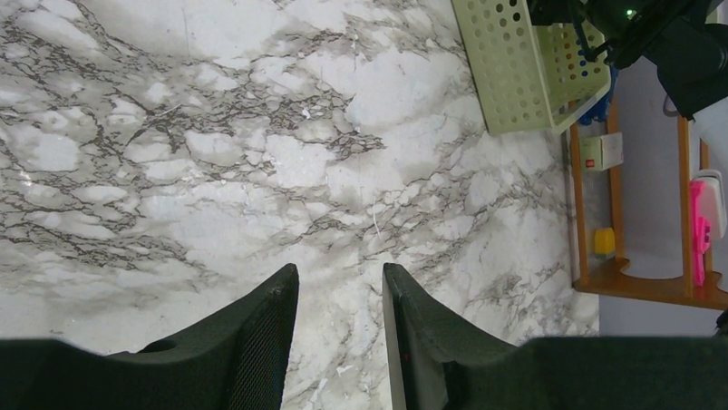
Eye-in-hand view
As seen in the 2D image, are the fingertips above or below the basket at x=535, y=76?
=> below
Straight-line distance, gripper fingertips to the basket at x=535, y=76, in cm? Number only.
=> 37.2
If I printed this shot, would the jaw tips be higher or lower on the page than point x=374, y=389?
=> higher
